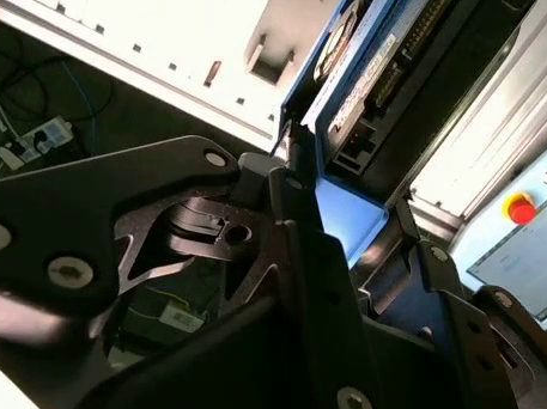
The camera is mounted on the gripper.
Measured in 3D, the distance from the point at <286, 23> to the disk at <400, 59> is 38 cm.
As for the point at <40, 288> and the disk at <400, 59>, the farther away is the disk at <400, 59>.
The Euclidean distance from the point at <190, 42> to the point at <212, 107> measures 7 cm.
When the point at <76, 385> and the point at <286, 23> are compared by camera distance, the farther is the point at <286, 23>.
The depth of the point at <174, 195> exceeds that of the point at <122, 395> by 4 cm.
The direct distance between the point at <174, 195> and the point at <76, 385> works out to 4 cm.
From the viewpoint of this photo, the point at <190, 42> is 50 cm away.
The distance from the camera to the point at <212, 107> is 54 cm.
